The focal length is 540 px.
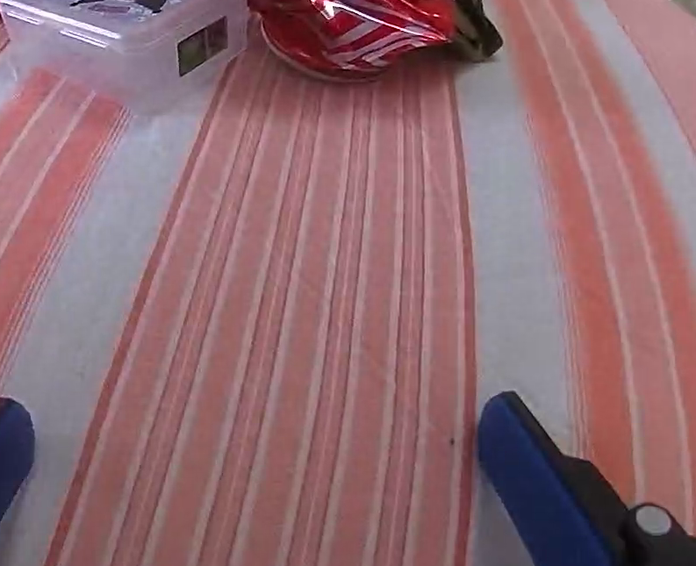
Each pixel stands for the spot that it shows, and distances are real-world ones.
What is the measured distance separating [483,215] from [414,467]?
78mm

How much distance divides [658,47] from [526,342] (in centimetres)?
22.4

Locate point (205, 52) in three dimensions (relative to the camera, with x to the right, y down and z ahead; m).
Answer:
(-0.048, -0.081, 0.172)

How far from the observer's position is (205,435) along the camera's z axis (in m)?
0.111

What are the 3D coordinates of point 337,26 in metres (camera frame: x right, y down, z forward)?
(-0.001, -0.086, 0.168)

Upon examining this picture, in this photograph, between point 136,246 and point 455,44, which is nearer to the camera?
point 136,246

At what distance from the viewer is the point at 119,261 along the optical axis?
13.4 cm

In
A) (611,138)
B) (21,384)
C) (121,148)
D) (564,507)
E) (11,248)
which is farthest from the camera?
(611,138)

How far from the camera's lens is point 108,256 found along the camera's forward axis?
0.134 m

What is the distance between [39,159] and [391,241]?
4.52 inches

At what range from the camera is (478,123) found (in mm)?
181

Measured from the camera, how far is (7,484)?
88 millimetres

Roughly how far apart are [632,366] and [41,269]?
0.535ft

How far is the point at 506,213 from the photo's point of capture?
158 mm

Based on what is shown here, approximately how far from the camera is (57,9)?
0.493ft

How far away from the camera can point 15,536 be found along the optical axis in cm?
9.1

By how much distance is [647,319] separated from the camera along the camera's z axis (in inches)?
5.59

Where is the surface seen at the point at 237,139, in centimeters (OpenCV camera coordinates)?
(-3.4, -4.6, 16.4)

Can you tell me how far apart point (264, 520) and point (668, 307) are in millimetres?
129

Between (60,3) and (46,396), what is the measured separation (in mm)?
138

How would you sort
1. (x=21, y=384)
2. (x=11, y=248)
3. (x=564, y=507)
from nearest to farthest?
(x=564, y=507)
(x=21, y=384)
(x=11, y=248)

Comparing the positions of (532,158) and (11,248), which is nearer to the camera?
(11,248)

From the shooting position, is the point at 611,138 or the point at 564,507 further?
the point at 611,138
